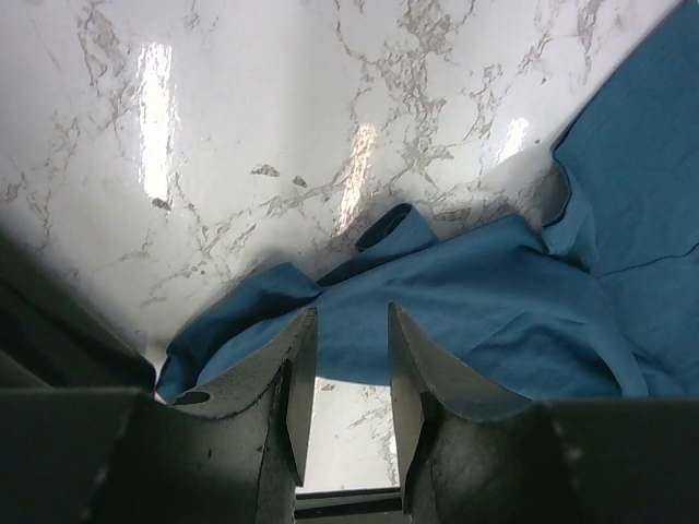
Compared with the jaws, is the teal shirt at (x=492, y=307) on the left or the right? Right
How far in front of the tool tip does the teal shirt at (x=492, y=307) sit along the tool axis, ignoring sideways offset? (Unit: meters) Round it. 0.09 m
